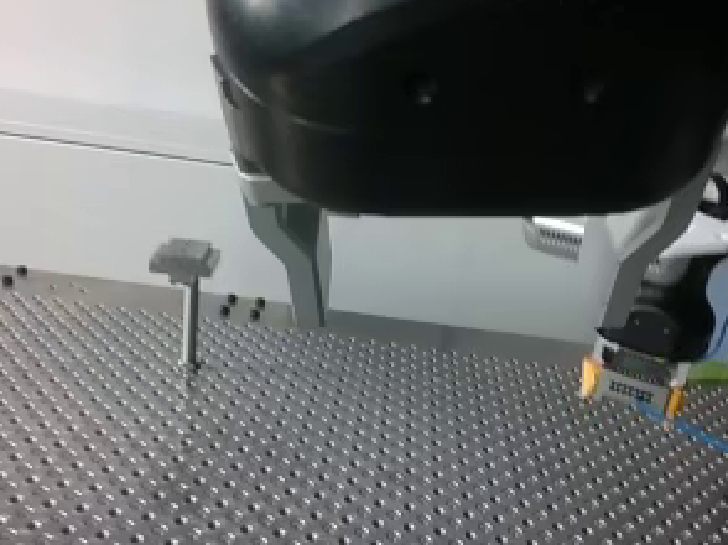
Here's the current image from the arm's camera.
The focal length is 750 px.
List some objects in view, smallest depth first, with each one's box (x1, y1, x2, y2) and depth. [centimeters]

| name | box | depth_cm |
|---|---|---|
| gray metal post | [149, 238, 220, 372] | 55.6 |
| metal rod | [181, 280, 198, 369] | 63.4 |

